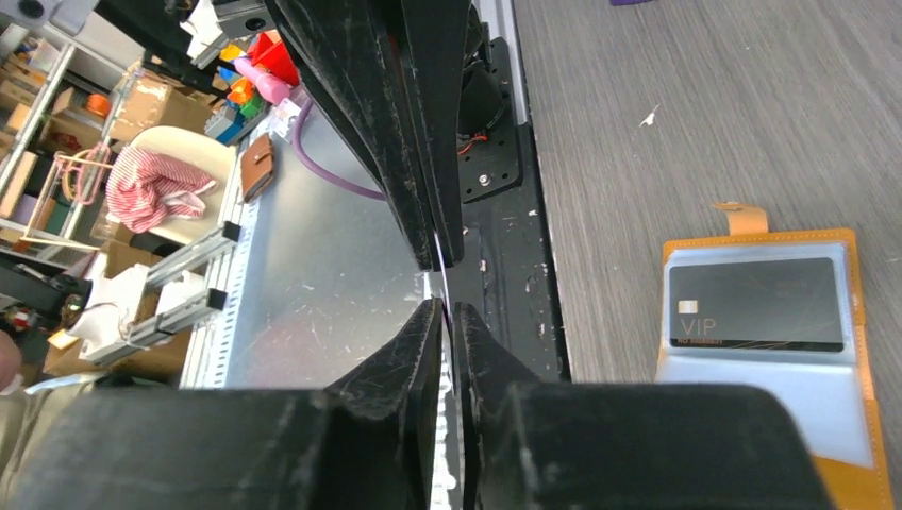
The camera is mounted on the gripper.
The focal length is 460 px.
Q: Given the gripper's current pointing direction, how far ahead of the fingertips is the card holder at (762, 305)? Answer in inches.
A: roughly 2.6 inches
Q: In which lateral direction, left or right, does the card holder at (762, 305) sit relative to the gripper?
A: right
